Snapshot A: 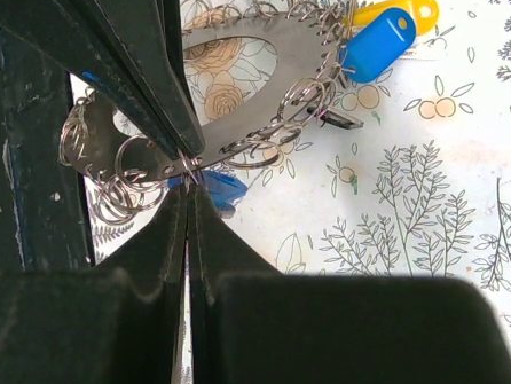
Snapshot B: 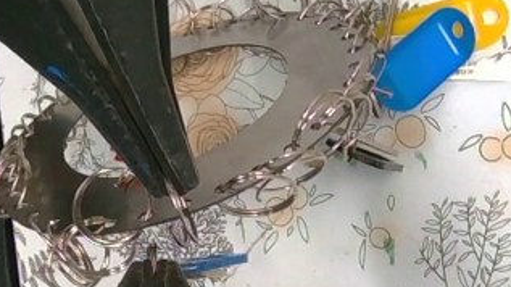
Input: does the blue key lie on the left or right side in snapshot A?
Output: right
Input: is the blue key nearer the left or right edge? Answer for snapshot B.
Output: right
